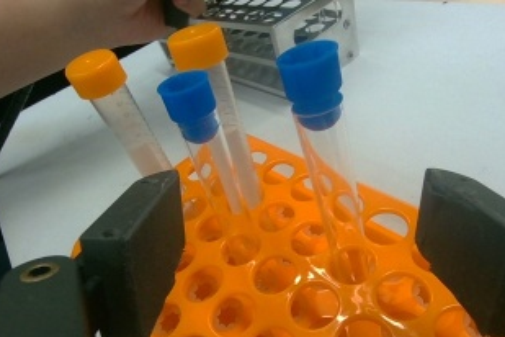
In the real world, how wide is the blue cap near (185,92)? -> 0.014 meters
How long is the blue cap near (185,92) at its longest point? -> 0.023 meters
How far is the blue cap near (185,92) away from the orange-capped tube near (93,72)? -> 0.056 meters
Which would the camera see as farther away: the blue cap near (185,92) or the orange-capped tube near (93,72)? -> the orange-capped tube
